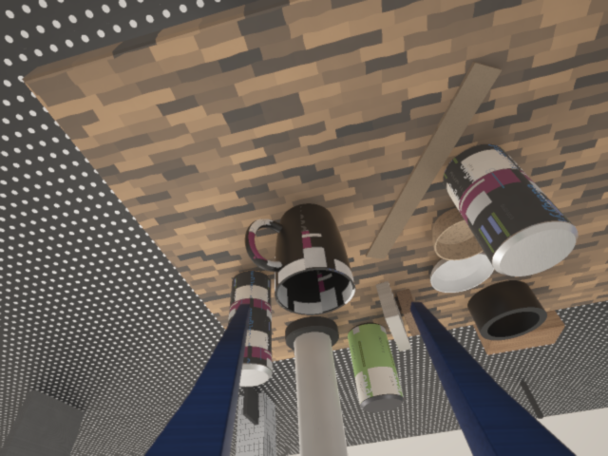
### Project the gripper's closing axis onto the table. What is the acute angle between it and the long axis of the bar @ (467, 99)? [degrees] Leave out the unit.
77

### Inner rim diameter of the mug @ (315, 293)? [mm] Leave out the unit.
74

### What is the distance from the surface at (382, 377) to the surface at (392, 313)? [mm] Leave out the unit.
116

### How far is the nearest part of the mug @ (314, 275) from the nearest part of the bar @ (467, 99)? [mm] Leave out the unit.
58

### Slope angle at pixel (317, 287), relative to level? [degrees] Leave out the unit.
88

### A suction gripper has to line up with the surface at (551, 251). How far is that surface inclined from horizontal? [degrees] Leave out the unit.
0

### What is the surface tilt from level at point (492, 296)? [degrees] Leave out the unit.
90

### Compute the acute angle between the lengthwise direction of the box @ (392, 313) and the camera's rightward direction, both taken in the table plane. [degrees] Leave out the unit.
68

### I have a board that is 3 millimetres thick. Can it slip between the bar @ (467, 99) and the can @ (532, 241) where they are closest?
yes

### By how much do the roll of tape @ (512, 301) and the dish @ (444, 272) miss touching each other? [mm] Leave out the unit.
48

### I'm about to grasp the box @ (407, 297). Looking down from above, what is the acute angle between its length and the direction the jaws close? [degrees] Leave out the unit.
67

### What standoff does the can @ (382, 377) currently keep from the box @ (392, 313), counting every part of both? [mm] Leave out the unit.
18

